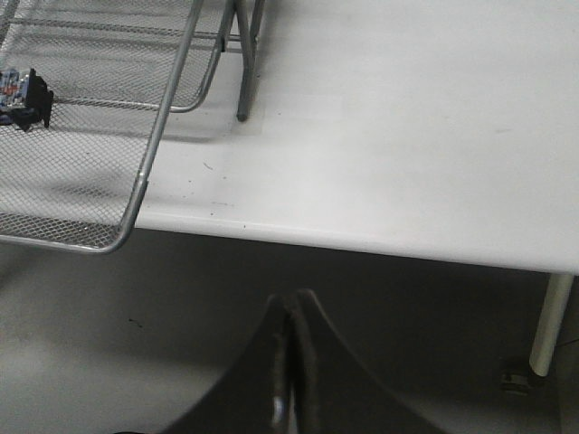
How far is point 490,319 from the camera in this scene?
1028mm

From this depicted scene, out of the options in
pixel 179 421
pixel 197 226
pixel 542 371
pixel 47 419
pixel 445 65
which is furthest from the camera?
pixel 47 419

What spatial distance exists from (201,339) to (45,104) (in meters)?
0.874

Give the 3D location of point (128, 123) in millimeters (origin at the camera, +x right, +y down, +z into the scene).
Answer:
(-157, -82, 442)

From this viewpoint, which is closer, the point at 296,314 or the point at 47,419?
the point at 296,314

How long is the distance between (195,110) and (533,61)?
338 millimetres

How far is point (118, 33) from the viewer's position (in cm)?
48.0

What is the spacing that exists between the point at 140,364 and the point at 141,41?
0.862 meters

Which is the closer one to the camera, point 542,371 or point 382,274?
point 542,371

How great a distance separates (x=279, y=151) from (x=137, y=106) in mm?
133

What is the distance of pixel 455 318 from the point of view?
3.406ft

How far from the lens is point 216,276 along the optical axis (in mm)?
1104

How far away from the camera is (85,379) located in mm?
1093

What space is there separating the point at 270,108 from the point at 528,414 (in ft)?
2.971

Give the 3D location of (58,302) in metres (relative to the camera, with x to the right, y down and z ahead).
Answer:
(-0.605, 0.254, 1.190)

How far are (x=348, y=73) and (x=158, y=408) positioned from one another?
92.2 centimetres

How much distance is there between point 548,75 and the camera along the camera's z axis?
0.436 metres

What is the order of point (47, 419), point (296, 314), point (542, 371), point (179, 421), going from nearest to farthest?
point (179, 421) → point (296, 314) → point (542, 371) → point (47, 419)

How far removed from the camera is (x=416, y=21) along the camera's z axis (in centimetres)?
47.7

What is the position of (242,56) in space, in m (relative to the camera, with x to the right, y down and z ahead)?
(-0.047, -0.157, 0.469)

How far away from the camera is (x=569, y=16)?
0.467 metres

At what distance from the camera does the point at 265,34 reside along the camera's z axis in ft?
1.579

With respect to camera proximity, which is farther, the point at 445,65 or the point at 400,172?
the point at 445,65
